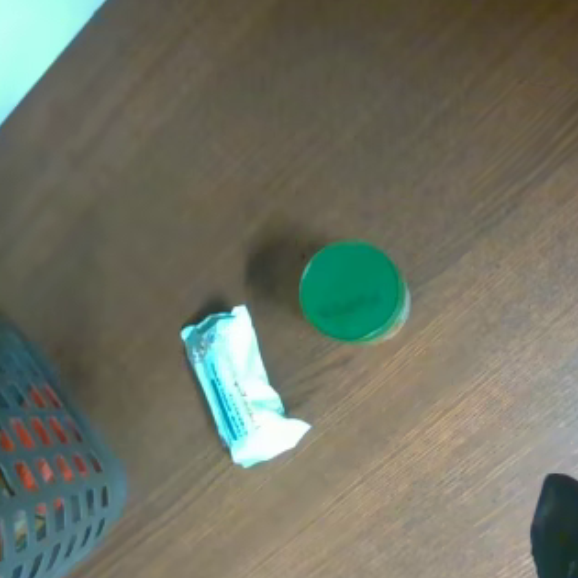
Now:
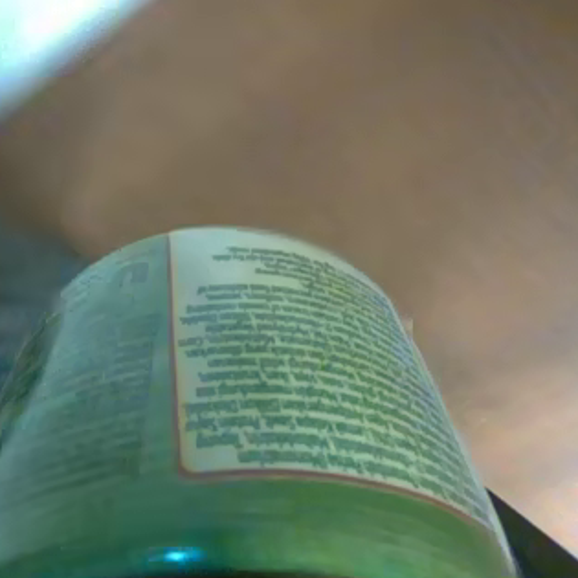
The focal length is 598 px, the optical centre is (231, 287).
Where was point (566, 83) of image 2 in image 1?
[312, 83]
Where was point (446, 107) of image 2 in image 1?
[229, 126]
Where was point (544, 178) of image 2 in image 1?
[315, 162]
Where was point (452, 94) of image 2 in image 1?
[230, 115]
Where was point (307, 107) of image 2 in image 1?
[123, 156]
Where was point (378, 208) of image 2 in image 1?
[196, 222]
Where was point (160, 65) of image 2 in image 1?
[2, 154]
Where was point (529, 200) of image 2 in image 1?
[309, 182]
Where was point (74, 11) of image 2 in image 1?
out of view
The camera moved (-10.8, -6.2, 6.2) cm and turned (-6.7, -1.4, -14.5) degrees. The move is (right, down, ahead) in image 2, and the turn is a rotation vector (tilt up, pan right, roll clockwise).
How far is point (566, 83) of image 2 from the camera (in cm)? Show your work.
Match in image 1: (312, 83)
Lens distortion: small
Corrected for the turn = (312, 83) rotated by (6.7, 1.4, 14.5) degrees = (391, 32)
Disparity in x = 391 - 566 = -175 px
Pixels from centre = 391 - 231 = 160 px
Depth = (focal length × move right - pixels from centre × move ahead) / disparity = (598 × (-10.8) - 160 × 6.2) / (-175) = (-6458.4 - 992) / (-175) = -7450.4 / (-175) = 42.6 cm
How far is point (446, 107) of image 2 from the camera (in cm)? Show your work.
Match in image 1: (229, 126)
Lens distortion: small
Corrected for the turn = (229, 126) rotated by (6.7, 1.4, 14.5) degrees = (295, 56)
Disparity in x = 295 - 446 = -151 px
Pixels from centre = 295 - 231 = 64 px
Depth = (focal length × move right - pixels from centre × move ahead) / disparity = (598 × (-10.8) - 64 × 6.2) / (-151) = (-6458.4 - 396.8) / (-151) = -6855.2 / (-151) = 45.4 cm
